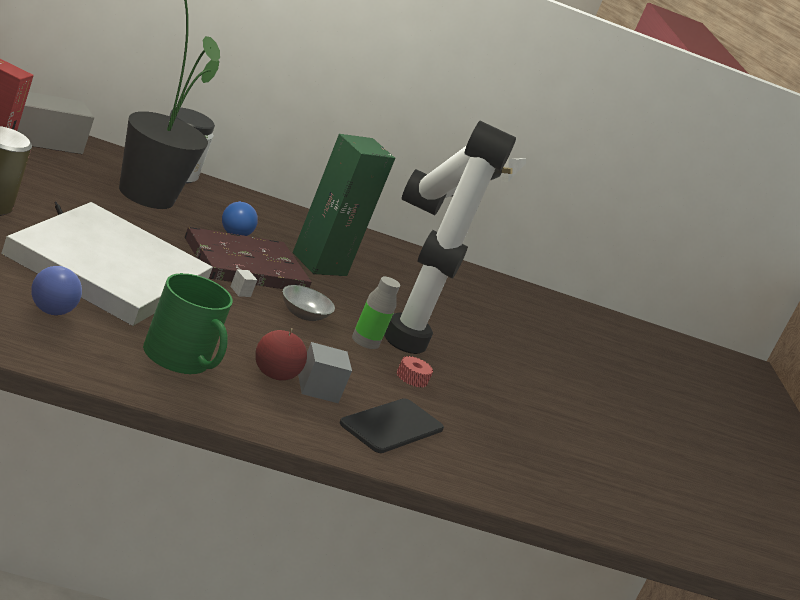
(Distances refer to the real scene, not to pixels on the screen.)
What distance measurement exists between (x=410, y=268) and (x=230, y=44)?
1.583 feet

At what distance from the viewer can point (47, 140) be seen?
2416 millimetres

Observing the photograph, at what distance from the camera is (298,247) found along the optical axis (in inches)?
95.18

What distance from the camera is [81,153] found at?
2.457 meters

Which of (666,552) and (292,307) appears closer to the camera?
(666,552)

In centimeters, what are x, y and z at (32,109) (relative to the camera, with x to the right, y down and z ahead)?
(-58.0, -30.0, 237.6)

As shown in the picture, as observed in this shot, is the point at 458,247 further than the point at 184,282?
Yes

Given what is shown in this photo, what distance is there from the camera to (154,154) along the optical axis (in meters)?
2.321

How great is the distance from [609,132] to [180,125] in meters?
0.754

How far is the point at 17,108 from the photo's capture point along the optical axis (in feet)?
7.364

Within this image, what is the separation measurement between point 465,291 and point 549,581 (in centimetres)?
78.6

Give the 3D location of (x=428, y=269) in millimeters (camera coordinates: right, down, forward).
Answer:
(42, -45, 2223)

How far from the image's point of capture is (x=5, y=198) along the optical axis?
2.135m

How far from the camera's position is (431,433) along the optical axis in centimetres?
205.1

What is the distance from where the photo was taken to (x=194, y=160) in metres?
2.358

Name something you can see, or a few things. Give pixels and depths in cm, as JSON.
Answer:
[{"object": "block", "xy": [56, 123], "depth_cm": 240.7}]

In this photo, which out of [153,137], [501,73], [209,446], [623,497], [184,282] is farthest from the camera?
[501,73]

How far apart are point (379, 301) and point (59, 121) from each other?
626mm
